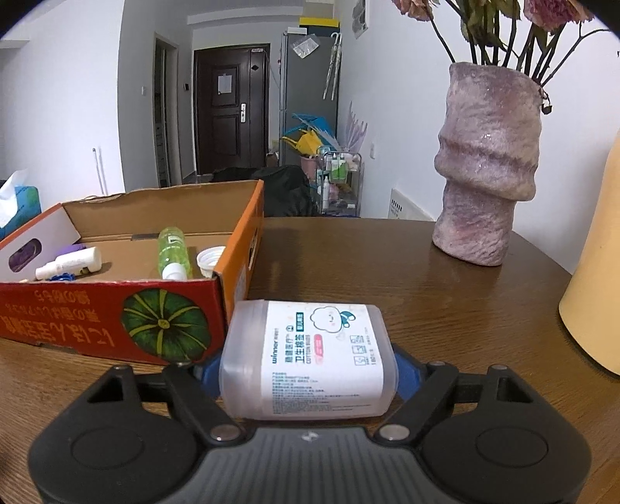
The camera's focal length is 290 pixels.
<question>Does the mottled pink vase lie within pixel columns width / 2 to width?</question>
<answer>Yes.</answer>
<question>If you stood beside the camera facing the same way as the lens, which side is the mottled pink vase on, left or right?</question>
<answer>Right.</answer>
